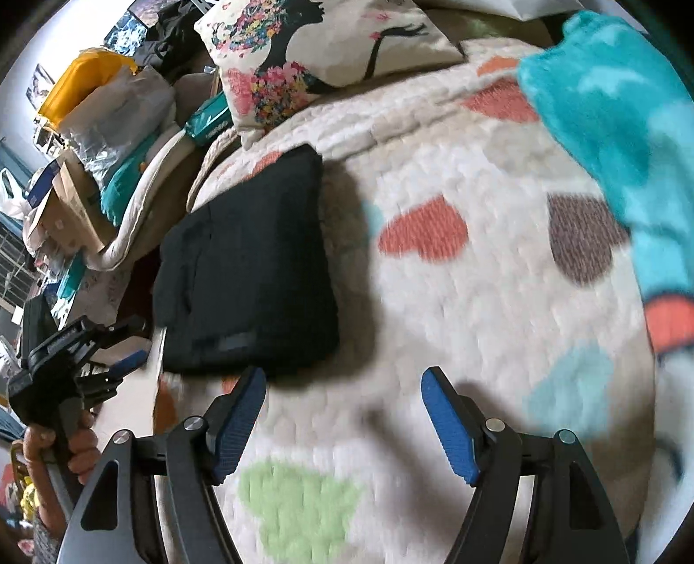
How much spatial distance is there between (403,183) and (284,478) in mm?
238

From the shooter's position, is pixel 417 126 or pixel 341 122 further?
pixel 341 122

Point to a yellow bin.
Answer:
[83, 83]

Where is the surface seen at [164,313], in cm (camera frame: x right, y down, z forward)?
(-15.5, 2.4, 19.0)

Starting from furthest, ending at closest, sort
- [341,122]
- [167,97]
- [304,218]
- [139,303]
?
[139,303], [167,97], [341,122], [304,218]

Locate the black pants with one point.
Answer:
(250,267)

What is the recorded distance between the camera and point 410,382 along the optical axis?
0.461 ft

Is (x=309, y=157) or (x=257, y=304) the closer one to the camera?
(x=257, y=304)

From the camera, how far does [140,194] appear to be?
17.91 inches

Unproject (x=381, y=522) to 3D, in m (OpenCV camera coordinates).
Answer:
(0.020, 0.129, 0.101)

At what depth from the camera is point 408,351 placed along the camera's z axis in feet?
0.493

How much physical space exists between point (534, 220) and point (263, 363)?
0.196 meters

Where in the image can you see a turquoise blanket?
(619, 118)

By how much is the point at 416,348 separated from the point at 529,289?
76 mm

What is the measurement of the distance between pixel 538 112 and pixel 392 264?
0.201 m

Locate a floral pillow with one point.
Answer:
(320,48)

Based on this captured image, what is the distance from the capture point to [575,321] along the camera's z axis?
10.8cm

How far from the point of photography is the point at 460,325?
142 mm

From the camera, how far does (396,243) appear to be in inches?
7.44

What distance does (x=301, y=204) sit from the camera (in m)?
0.179

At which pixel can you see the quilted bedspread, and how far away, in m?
(478, 303), 0.143 m

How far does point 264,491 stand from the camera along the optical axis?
0.137 meters
